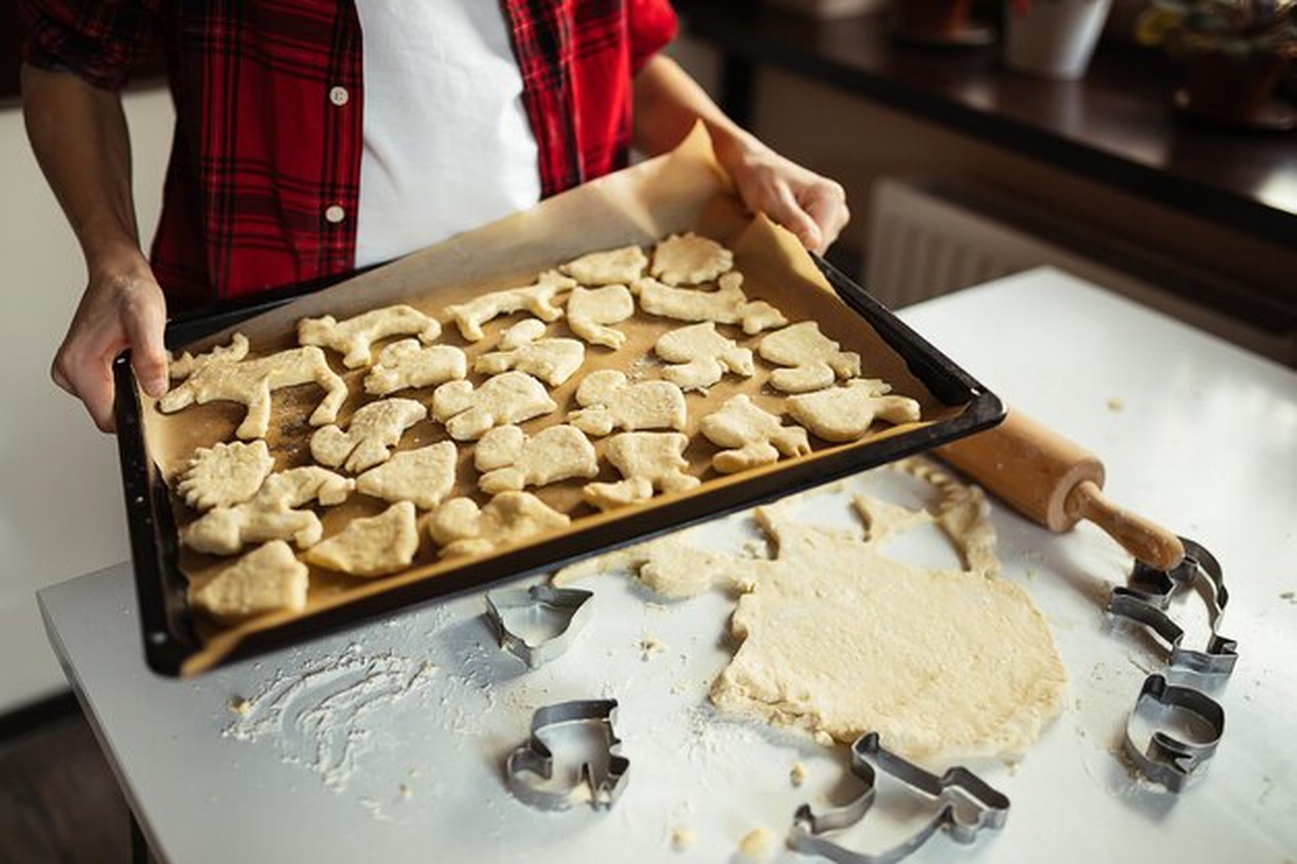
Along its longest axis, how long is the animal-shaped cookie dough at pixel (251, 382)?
It's about 87 mm long.
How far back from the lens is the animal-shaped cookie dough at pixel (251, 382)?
The camera is 922 mm from the animal-shaped cookie dough at pixel (251, 382).
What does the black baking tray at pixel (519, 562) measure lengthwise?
It measures roughly 390 mm.
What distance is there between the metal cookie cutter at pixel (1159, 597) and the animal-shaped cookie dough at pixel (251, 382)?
roughly 466 mm
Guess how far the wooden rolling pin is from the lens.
Close to 957 mm.
